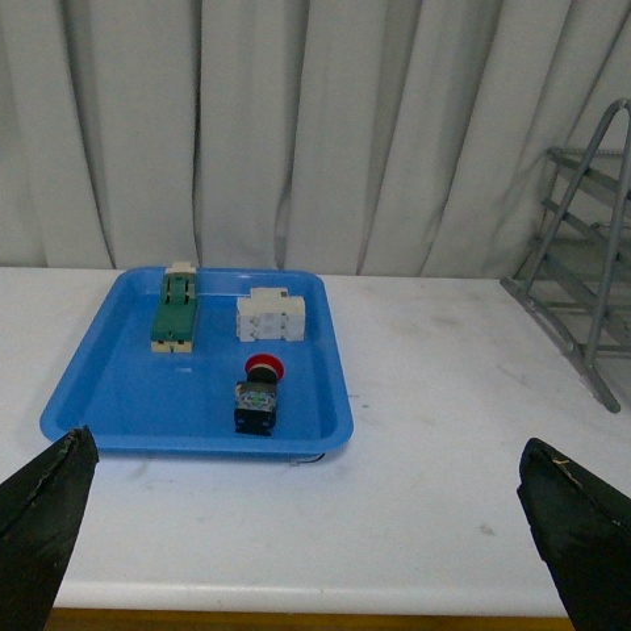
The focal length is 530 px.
the blue tray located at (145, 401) camera depth ... 50.1 centimeters
the blue tray horizontal side vs hand ... left
